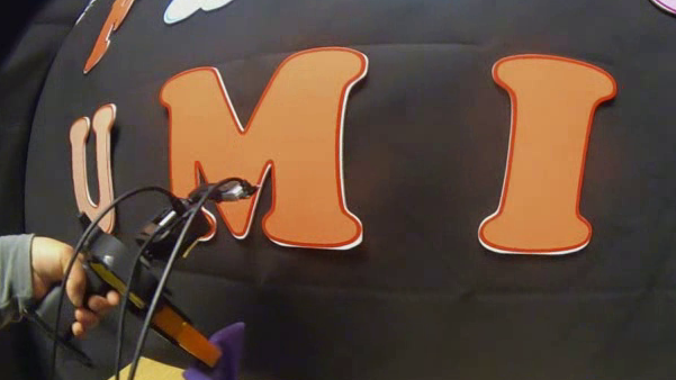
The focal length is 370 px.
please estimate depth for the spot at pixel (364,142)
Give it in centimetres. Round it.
The depth is 45 cm.
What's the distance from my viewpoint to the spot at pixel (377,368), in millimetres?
The camera is 547 mm from the spot at pixel (377,368).
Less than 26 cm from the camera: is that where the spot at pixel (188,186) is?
No.
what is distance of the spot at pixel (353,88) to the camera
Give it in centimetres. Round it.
The spot at pixel (353,88) sits about 44 cm away.
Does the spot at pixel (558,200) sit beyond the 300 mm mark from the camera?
Yes.
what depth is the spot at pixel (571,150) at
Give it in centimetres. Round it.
Roughly 38 cm.
